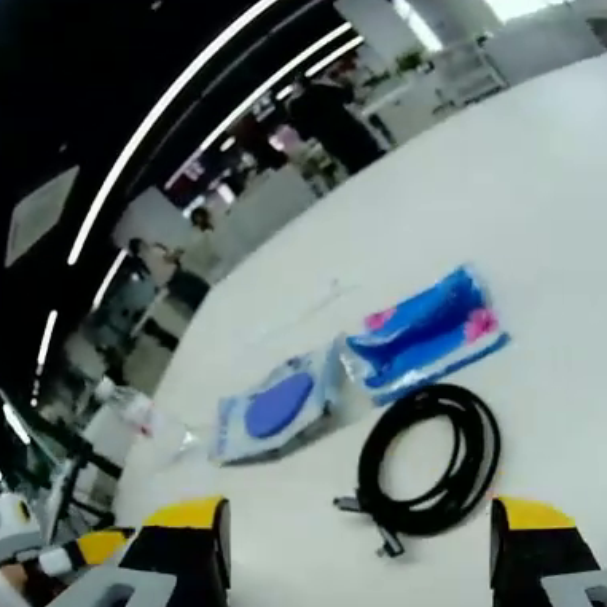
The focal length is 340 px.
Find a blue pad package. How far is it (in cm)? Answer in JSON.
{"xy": [440, 328], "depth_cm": 28.0}
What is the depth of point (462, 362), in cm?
25.3
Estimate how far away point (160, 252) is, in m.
3.076
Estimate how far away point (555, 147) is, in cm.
35.1
